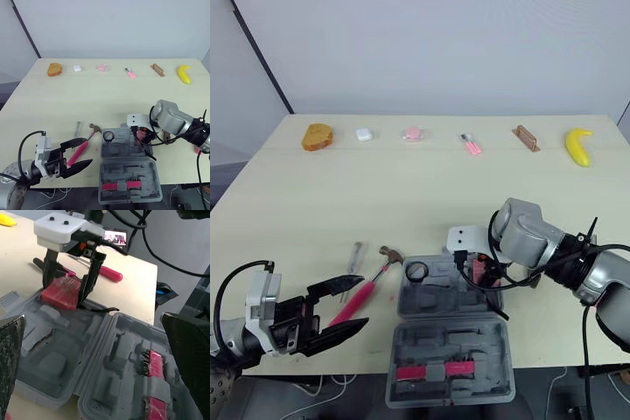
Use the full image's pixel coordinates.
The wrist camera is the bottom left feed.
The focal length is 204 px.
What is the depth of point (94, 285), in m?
0.331
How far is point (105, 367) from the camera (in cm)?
22.8
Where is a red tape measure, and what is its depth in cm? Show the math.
Location: (61, 291)
Endpoints: (49, 285), (78, 297)
Size in pixels = √((78 - 49)² + (297 - 285)²) = 31 px
True size ≈ 4.9 cm
Depth = focal length × true size / size in pixels = 204 × 4.9 / 31 = 32.2 cm
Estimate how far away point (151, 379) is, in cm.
22.1
